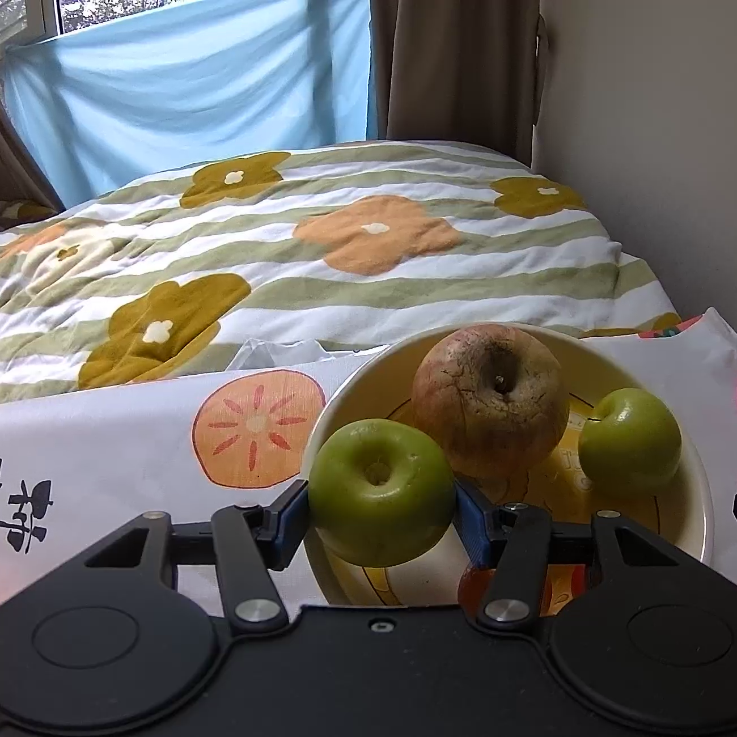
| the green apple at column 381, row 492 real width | 5 cm |
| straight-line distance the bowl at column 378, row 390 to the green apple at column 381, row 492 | 10 cm |
